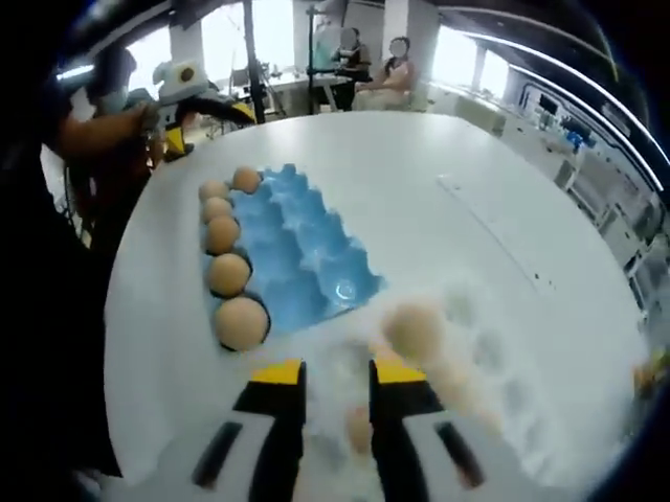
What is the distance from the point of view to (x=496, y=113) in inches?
72.70

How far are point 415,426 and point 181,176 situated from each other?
0.524 m

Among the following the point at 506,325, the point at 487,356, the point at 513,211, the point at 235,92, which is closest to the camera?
the point at 487,356

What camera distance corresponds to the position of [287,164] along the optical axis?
0.299m

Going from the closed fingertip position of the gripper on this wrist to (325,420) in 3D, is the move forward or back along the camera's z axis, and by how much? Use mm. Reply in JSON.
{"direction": "back", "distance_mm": 18}

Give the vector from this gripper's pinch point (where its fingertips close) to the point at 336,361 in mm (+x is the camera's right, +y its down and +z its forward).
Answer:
(-12, 13, 7)

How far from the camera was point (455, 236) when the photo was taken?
25.1 cm

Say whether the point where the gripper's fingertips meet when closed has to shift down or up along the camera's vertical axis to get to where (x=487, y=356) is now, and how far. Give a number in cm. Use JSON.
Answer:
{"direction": "down", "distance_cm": 2.6}

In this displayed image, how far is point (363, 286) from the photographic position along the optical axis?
18.0 cm

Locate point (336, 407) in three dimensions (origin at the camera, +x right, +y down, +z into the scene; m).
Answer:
(-0.001, 0.094, 0.115)

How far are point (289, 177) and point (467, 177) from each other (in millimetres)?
333

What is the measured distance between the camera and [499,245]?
0.246 metres

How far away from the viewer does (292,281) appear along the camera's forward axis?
0.180 metres

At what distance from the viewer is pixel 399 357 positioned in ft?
0.442

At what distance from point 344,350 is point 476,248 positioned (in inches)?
8.37

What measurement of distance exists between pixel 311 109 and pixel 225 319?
1.938 m

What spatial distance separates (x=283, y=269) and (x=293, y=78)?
7.733 feet

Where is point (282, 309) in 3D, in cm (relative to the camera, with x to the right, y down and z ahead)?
(-4.2, 3.9, 16.0)

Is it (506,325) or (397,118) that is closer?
(506,325)

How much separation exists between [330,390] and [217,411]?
0.333ft

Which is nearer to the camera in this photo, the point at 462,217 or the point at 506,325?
the point at 506,325

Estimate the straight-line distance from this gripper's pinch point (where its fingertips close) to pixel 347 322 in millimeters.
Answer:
26

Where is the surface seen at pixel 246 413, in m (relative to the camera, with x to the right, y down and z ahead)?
(-0.033, 0.057, 0.060)

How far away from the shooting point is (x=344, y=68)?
144.1 centimetres

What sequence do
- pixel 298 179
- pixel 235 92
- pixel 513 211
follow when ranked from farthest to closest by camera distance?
pixel 235 92, pixel 513 211, pixel 298 179

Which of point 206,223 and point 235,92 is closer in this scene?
point 206,223

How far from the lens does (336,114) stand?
58.5 centimetres
